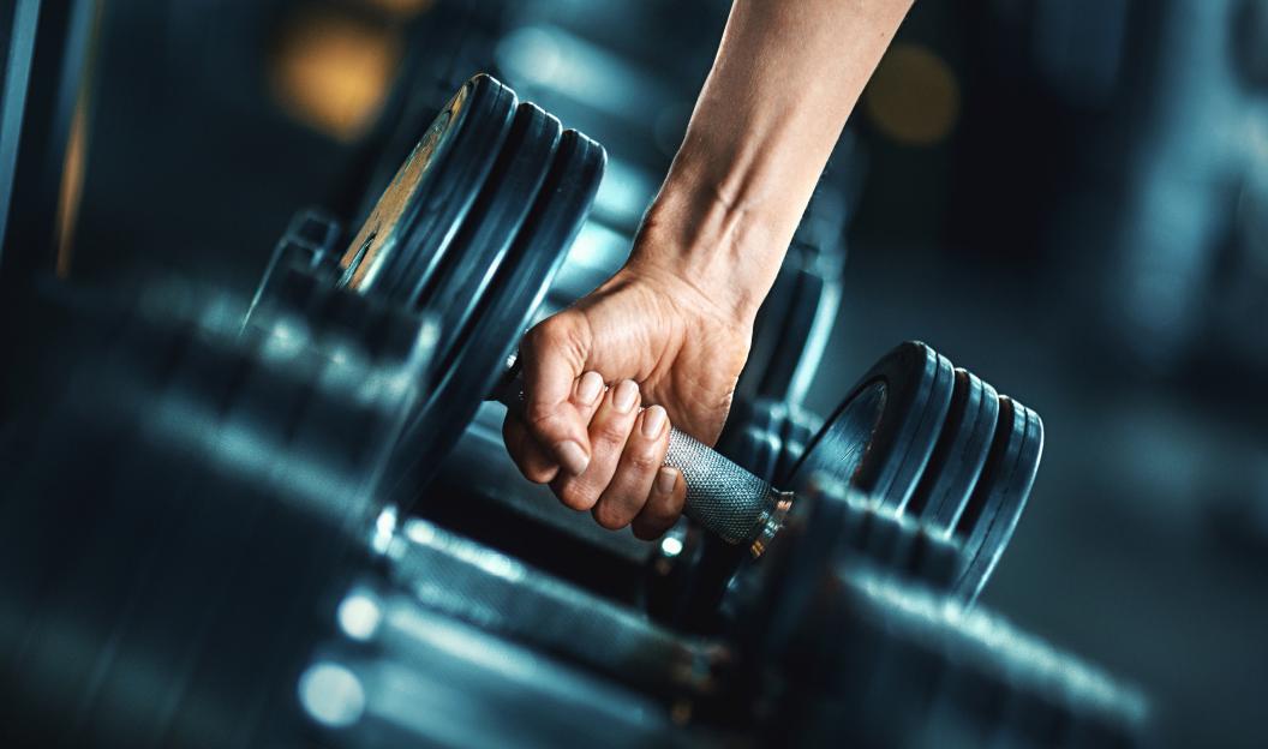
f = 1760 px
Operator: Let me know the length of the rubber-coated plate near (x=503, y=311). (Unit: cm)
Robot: Roughly 15.8 centimetres at its longest.
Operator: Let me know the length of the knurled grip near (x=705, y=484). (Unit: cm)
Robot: Roughly 12.7 centimetres at its longest.
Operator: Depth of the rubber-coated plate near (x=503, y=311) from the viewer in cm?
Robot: Approximately 67.9 centimetres.
